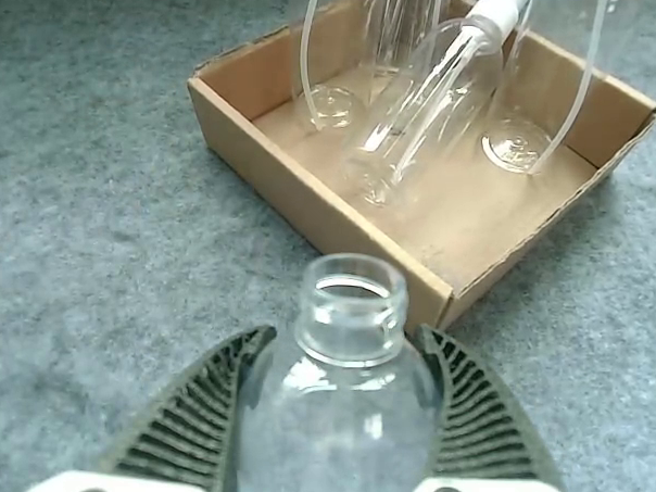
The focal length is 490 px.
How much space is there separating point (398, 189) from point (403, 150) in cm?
2.1

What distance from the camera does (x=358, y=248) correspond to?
0.185m

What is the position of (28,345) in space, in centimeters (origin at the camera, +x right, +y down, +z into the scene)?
(-11.6, 3.9, 19.3)

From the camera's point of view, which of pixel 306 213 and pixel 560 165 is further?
pixel 560 165

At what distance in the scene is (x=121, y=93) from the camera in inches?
10.87

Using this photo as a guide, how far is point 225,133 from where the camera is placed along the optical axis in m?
0.220

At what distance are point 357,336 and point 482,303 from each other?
0.397 feet

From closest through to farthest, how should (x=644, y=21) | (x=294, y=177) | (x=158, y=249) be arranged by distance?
(x=294, y=177) < (x=158, y=249) < (x=644, y=21)

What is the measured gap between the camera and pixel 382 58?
27.9 cm

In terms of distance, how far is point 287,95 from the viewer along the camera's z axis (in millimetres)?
270

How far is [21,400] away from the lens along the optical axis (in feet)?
0.596

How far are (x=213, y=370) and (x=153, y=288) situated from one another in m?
0.113

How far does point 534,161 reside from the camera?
25.1cm

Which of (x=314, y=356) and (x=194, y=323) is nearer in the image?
(x=314, y=356)

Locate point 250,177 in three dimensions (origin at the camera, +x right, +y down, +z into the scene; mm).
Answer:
(-36, -32, 230)

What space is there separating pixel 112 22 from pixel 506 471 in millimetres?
336

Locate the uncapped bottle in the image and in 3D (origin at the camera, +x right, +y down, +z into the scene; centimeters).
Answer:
(341, 440), at (0.3, 3.8, 9.7)

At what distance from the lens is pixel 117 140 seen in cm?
25.6
